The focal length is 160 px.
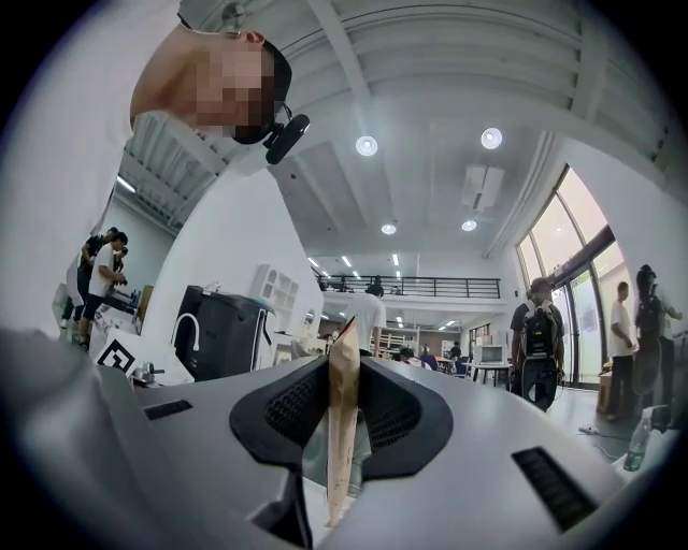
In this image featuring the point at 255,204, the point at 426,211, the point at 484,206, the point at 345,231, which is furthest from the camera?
the point at 345,231

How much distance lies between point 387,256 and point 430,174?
4.132m

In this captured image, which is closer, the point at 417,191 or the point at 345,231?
the point at 417,191

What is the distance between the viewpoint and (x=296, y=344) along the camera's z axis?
5.780 ft

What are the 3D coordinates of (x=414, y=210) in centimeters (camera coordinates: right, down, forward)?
(262.4, -248.8, 557.5)

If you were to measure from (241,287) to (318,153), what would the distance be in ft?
14.764

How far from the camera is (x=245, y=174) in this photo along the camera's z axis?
1.471m

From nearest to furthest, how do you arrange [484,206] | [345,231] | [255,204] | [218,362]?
[218,362] < [255,204] < [484,206] < [345,231]

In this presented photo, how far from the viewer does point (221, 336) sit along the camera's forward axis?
1.030 m

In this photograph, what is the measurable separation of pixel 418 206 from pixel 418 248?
192.4 cm

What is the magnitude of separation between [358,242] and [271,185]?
5193mm

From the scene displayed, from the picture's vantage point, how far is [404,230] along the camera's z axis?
653.4cm

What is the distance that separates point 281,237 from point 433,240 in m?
5.913

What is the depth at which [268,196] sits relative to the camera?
8.954 feet

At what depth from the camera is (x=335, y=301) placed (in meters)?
6.724

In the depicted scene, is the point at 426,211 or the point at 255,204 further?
the point at 426,211

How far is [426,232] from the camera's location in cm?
625.7

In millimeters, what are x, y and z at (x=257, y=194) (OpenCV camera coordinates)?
(-1514, -1413, 2452)

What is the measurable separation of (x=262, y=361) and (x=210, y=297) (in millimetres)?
742

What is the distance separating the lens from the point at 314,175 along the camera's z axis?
196.09 inches

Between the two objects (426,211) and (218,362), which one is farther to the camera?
(426,211)

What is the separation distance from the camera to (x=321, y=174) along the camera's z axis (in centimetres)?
495.9

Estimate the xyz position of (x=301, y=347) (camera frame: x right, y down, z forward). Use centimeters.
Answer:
(-52.8, 87.8, 186.3)
